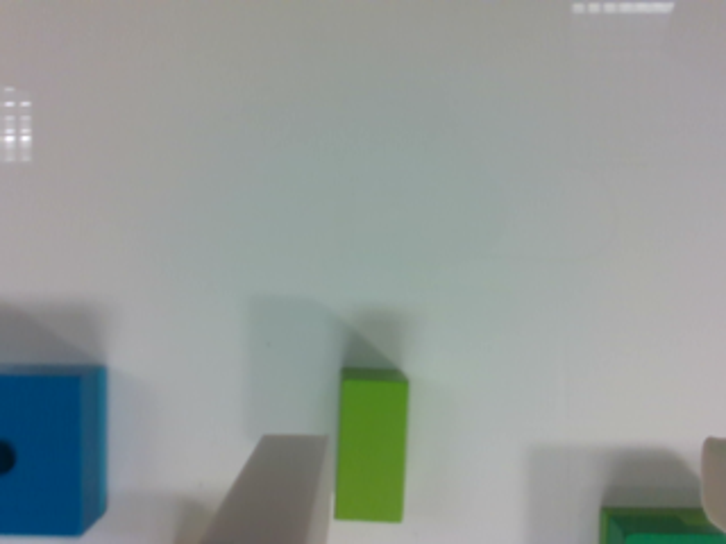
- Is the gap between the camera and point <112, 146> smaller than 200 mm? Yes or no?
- No
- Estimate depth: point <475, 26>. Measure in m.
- About 0.313 m from the camera.
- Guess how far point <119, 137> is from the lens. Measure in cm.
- I'd say 31.4 cm.
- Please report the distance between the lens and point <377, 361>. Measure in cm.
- 31.7 cm.
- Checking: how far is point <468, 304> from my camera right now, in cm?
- Its depth is about 31.6 cm.
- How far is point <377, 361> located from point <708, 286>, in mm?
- That's roughly 153 mm.
